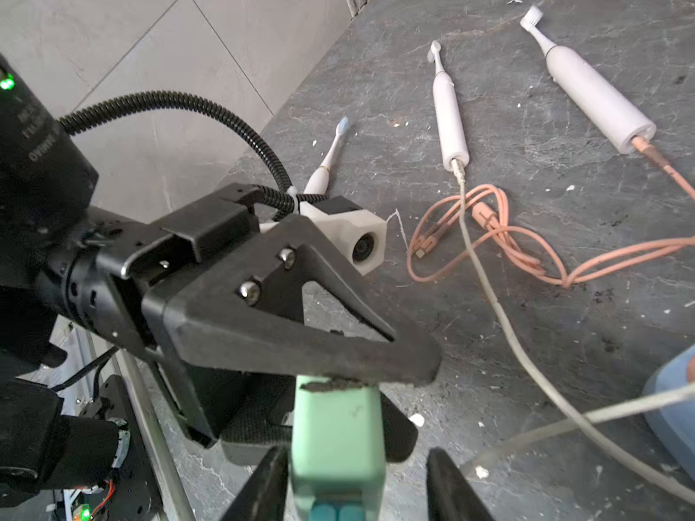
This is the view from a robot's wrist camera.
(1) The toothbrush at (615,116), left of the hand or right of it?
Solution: right
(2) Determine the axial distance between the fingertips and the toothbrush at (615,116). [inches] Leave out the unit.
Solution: 8.5
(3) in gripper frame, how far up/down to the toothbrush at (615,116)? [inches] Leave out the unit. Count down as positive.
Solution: -3.3
